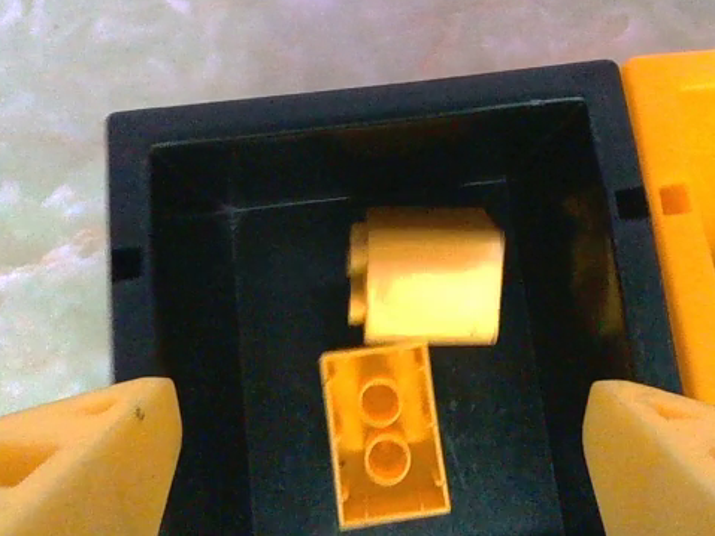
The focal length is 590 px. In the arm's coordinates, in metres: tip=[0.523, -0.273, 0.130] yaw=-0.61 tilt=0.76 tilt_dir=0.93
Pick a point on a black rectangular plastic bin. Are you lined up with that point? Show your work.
Black rectangular plastic bin: pixel (347, 106)
Where the gripper would land if lowered straight down: (372, 358)
Error right in the picture ≈ -0.008 m
Error up in the picture ≈ 0.057 m
Picture right, in the arm's axes = (cos(yaw), sin(yaw)) = (cos(-0.61), sin(-0.61)) = (0.820, -0.573)
Picture up, in the arm's axes = (-sin(yaw), cos(yaw)) = (0.573, 0.820)
Move = error right * picture right + error up * picture up = -0.008 * (0.820, -0.573) + 0.057 * (0.573, 0.820) = (0.026, 0.051) m
Goal = tip + move = (0.523, -0.273) + (0.026, 0.051) = (0.549, -0.222) m
Distance to move = sqrt(0.026^2 + 0.051^2) = 0.057 m
Lined up (within 0.02 m)? 0.057 >= 0.02, so no
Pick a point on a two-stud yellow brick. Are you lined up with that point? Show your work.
Two-stud yellow brick: pixel (382, 450)
Where the gripper would land if lowered straight down: (372, 358)
Error right in the picture ≈ 0.004 m
Error up in the picture ≈ -0.027 m
Picture right, in the arm's axes = (cos(yaw), sin(yaw)) = (cos(-0.61), sin(-0.61)) = (0.820, -0.573)
Picture up, in the arm's axes = (-sin(yaw), cos(yaw)) = (0.573, 0.820)
Move = error right * picture right + error up * picture up = 0.004 * (0.820, -0.573) + (-0.027) * (0.573, 0.820) = (-0.012, -0.024) m
Goal = tip + move = (0.523, -0.273) + (-0.012, -0.024) = (0.511, -0.297) m
Distance to move = sqrt((-0.012)^2 + (-0.024)^2) = 0.027 m
Lined up (within 0.02 m)? 0.027 >= 0.02, so no
